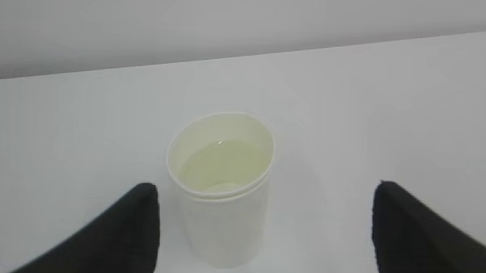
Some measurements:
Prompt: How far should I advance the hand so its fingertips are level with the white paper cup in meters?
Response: Close to 0.093 metres.

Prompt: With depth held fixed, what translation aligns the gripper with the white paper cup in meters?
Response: Adjust 0.024 metres left and 0.074 metres down.

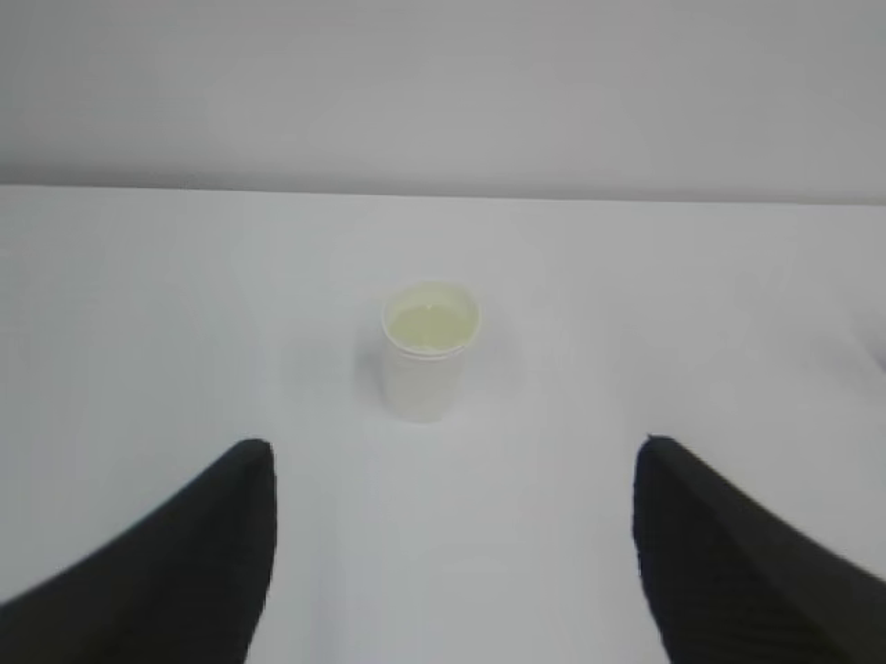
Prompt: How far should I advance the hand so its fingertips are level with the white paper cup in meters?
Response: Close to 0.306 metres.

